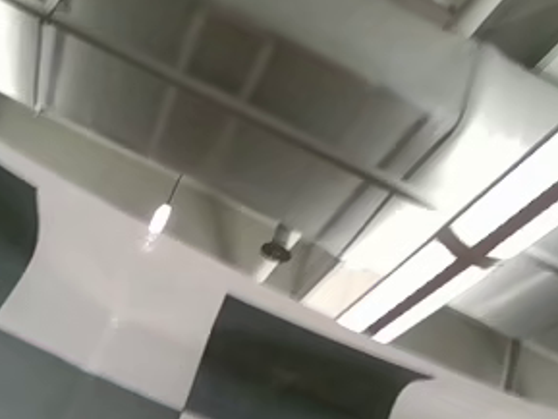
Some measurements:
Depth ordering question: pixel (103,163) in front of pixel (429,4) relative to the camera? True or false?
false
camera to pixel (172,400) distance pls
Give it in metres.
0.51 m
Camera distance of pixel (307,209) in metres?
2.54 m
Find the depth of pixel (329,182). Give it in metres.
2.41 m
